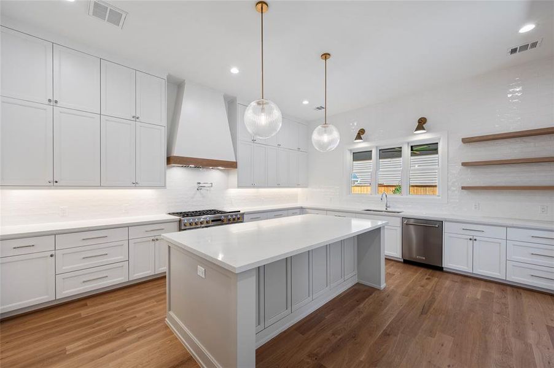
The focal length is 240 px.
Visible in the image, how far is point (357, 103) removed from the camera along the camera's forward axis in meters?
4.86

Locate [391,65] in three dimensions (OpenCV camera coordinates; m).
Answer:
(1.60, -1.66, 3.32)

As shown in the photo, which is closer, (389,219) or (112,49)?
(112,49)

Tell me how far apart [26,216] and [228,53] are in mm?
3128

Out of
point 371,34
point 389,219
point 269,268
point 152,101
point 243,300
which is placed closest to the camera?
point 243,300

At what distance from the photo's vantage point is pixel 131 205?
356 centimetres

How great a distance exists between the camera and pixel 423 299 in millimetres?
2793

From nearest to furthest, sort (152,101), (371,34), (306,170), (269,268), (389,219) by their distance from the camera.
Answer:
(269,268) < (371,34) < (152,101) < (389,219) < (306,170)

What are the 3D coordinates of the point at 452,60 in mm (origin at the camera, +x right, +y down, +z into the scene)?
(2365, -1669, 3207)

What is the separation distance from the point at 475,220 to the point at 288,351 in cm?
315

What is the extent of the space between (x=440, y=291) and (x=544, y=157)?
88.9 inches

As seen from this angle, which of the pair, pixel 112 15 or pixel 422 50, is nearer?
pixel 112 15

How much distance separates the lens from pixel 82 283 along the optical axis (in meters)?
2.74

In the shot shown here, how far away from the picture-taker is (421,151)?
4.43 metres

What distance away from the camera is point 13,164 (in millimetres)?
2490

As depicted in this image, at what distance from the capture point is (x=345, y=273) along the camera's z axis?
3.03 meters

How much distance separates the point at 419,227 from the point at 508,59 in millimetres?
2603

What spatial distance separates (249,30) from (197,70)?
1.32 meters

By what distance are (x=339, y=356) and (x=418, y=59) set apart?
3575mm

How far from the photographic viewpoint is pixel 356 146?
523cm

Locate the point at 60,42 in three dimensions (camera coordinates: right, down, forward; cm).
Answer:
(-249, -163, 273)

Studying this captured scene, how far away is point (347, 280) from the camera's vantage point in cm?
306

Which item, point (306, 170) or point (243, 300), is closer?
point (243, 300)
